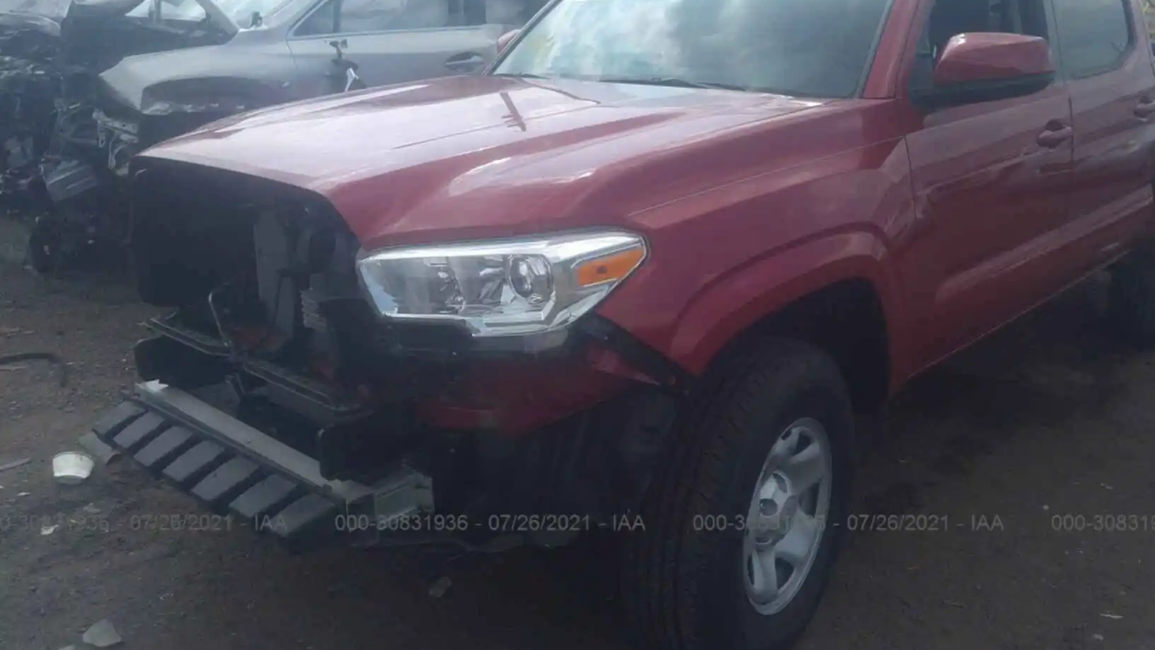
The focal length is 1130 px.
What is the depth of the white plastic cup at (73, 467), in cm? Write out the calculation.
Edge pixels: (51, 465), (94, 465)
Real size ≈ 15.1 cm
Size in pixels = 94 − 51 = 43 px
Depth = focal length × real size / size in pixels = 1130 × 15.1 / 43 = 396.8 cm
